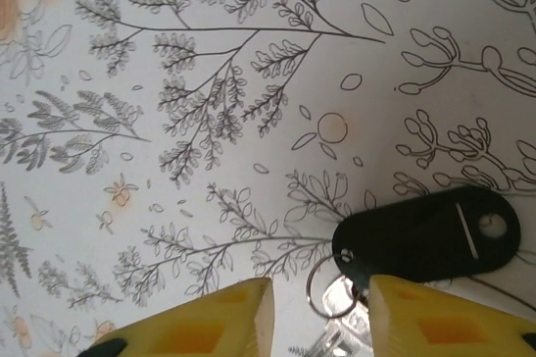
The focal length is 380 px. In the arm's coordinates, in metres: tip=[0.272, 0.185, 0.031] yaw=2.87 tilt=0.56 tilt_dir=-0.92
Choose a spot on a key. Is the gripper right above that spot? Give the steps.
Key: pixel (347, 333)
Spot straight below the gripper: (350, 263)
Error right in the image ≈ -0.002 m
Error up in the image ≈ -0.023 m
Image right, in the arm's axes = (cos(yaw), sin(yaw)) = (cos(2.87), sin(2.87)) = (-0.963, 0.268)
Image up, in the arm's axes = (-sin(yaw), cos(yaw)) = (-0.268, -0.963)
Move = error right · image right + error up · image up = -0.002 · (-0.963, 0.268) + (-0.023) · (-0.268, -0.963) = (0.008, 0.022) m
New position = tip + move = (0.272, 0.185) + (0.008, 0.022) = (0.280, 0.207) m
Distance to move = √(0.008² + 0.022²) = 0.023 m
Lined up (within 0.02 m)? 0.023 ≥ 0.02, so no
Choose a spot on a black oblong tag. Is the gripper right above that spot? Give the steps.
Black oblong tag: pixel (449, 233)
Spot straight below the gripper: (350, 263)
Error right in the image ≈ 0.027 m
Error up in the image ≈ 0.013 m
Image right, in the arm's axes = (cos(yaw), sin(yaw)) = (cos(2.87), sin(2.87)) = (-0.963, 0.268)
Image up, in the arm's axes = (-sin(yaw), cos(yaw)) = (-0.268, -0.963)
Move = error right · image right + error up · image up = 0.027 · (-0.963, 0.268) + 0.013 · (-0.268, -0.963) = (-0.029, -0.005) m
New position = tip + move = (0.272, 0.185) + (-0.029, -0.005) = (0.243, 0.180) m
Distance to move = √((-0.029)² + (-0.005)²) = 0.029 m
Lined up (within 0.02 m)? 0.029 ≥ 0.02, so no
